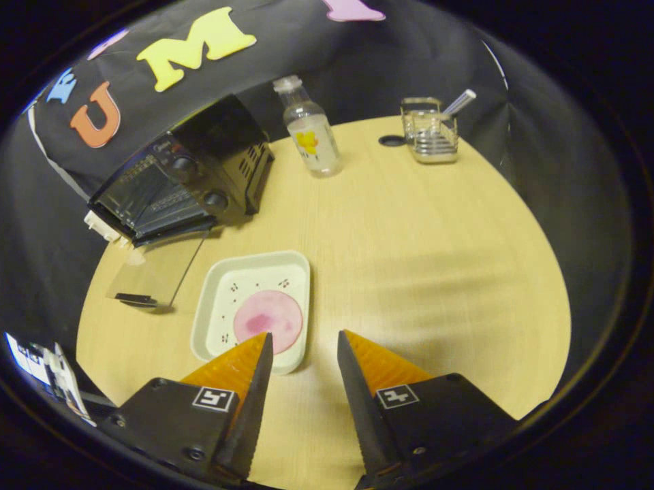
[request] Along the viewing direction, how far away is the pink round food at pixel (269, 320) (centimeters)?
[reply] approximately 21.1 cm
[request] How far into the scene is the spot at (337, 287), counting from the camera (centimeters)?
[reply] approximately 22.2 cm
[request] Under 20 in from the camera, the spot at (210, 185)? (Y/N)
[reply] Y
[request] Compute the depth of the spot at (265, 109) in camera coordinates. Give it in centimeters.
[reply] approximately 49.8 cm
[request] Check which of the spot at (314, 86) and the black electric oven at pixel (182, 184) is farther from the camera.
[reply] the spot at (314, 86)
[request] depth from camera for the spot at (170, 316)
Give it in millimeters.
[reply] approximately 247 mm
